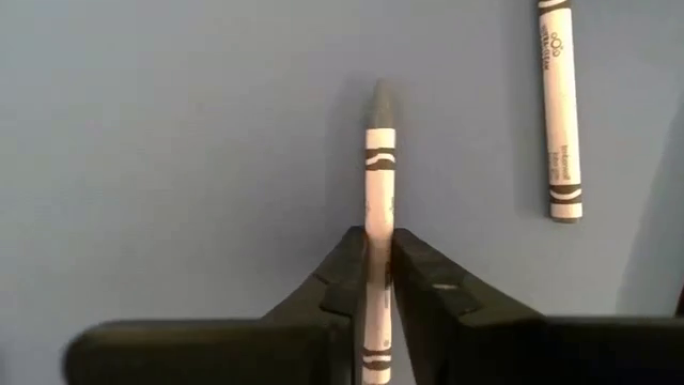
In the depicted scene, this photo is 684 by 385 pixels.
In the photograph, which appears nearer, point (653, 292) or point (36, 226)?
point (36, 226)

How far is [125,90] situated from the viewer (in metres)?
0.09

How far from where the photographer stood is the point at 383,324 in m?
0.10

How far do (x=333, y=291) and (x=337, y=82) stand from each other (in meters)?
0.06

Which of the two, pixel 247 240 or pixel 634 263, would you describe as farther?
pixel 634 263

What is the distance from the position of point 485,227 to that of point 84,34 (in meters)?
0.12

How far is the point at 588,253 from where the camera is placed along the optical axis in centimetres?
11.5

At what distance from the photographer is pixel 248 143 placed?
93mm

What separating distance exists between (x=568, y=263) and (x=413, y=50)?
3.35 inches

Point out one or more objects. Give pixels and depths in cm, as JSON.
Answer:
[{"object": "silver-grey crayon", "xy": [378, 160], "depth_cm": 9.4}]

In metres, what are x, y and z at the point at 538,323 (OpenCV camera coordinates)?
(0.022, 0.015, 0.039)

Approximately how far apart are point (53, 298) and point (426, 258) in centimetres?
9.5

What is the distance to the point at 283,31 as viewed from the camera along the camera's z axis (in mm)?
91

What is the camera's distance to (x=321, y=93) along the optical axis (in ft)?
0.31

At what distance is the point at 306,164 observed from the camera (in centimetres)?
9.6

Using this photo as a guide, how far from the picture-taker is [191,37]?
8.7 centimetres

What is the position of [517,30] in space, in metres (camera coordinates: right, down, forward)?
(0.052, -0.047, 0.101)
